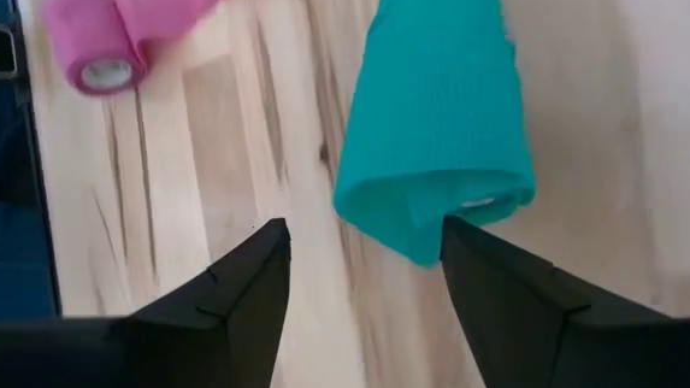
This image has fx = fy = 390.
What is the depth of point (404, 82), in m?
0.111
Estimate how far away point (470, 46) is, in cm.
11.3
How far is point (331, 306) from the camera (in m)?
0.207
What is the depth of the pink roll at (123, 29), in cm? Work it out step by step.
True size ≈ 10.0 cm
Opposite edges: (53, 49), (214, 5)
Size in the image = sqrt((214 - 53)^2 + (49 - 5)^2) = 167 px
Distance = focal length * true size / size in the image = 390 * 10.0 / 167 = 23.4 cm
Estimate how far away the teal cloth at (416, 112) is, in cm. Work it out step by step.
True size ≈ 4.8 cm
Opposite edges: (351, 112), (522, 112)
Size in the image = 522 - 351 = 171 px
Distance = focal length * true size / size in the image = 390 * 4.8 / 171 = 10.9 cm
